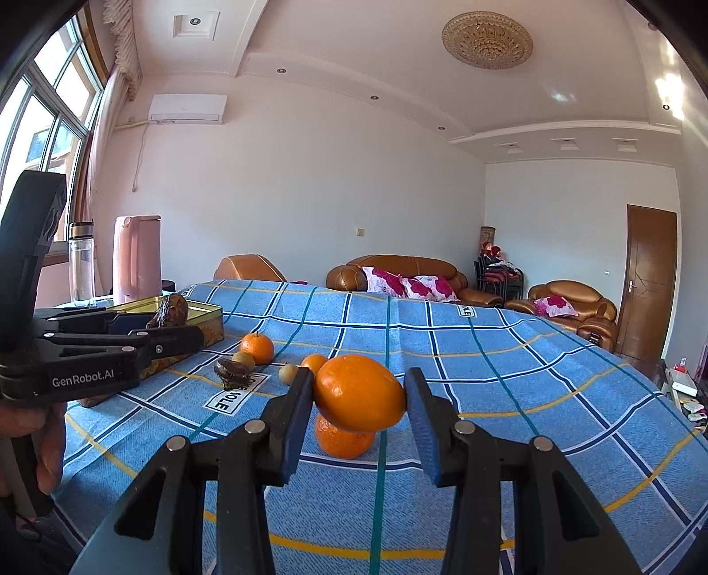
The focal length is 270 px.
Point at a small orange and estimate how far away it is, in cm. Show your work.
Pixel: (256, 344)
Opposite edges: (245, 335), (272, 359)
Span in pixels = √((272 - 245)² + (359 - 335)²) = 36 px
True span ≈ 4.7 cm
Depth = focal length × true span / span in pixels = 270 × 4.7 / 36 = 35.2 cm
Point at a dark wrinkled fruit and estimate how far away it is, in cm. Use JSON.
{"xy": [234, 374], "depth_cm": 25.6}
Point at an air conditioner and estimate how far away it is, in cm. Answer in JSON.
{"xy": [168, 109], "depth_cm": 154.4}
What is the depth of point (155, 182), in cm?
182.7
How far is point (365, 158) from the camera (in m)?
2.907
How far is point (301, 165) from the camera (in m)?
2.549
